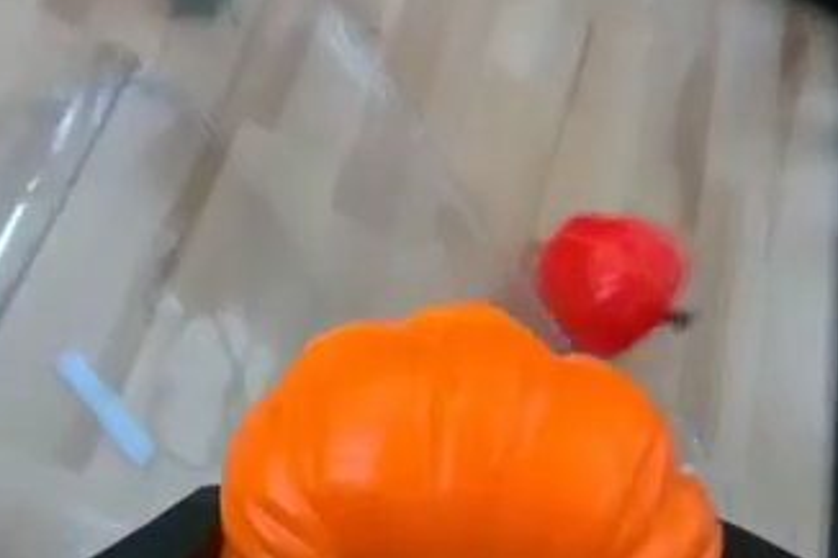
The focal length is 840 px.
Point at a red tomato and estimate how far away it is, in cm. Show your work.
Position in the image: (610, 258)
Opposite edges: (553, 318), (666, 233)
Size in the image = sqrt((666 - 553)^2 + (318 - 233)^2) = 141 px
True size ≈ 5.6 cm
Depth = focal length * true size / size in the image = 840 * 5.6 / 141 = 33.4 cm
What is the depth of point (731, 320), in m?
0.404
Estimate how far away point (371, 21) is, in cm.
36.8
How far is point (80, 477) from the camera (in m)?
0.264
